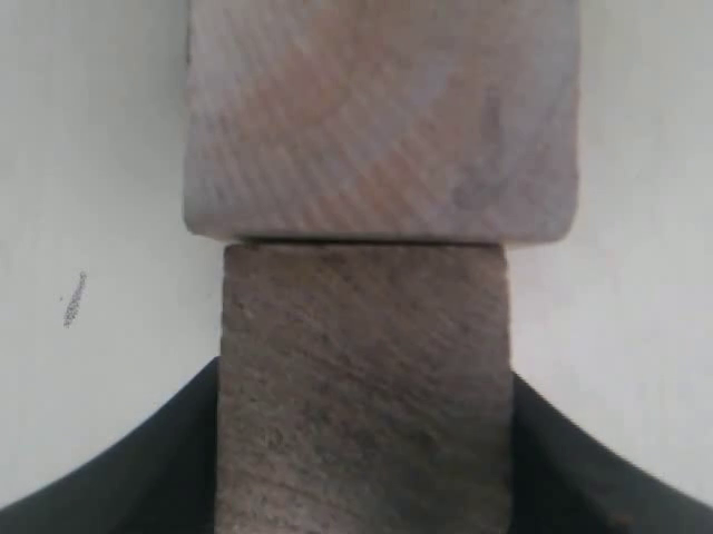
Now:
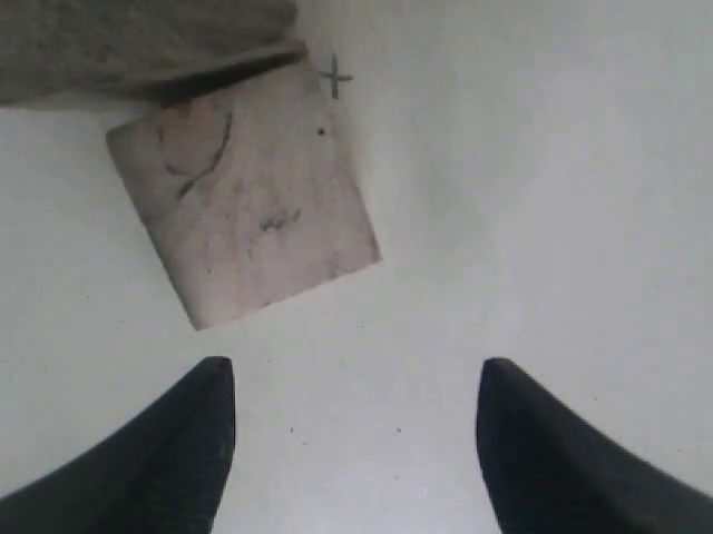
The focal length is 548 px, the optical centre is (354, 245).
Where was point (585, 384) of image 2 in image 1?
out of view
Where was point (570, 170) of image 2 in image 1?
out of view
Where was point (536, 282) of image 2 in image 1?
out of view
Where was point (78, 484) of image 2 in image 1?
on the gripper
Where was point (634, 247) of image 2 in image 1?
out of view
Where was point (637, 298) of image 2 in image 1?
out of view
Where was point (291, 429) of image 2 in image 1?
out of view
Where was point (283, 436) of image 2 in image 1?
out of view
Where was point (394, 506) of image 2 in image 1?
out of view
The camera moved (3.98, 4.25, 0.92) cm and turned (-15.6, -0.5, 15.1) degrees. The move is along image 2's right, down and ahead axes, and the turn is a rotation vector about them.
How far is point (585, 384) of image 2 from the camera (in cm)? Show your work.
In image 1: out of view, so can't triangulate
Depth ≈ 15.2 cm
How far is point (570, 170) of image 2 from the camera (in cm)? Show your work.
In image 1: out of view, so can't triangulate
Depth ≈ 14.0 cm
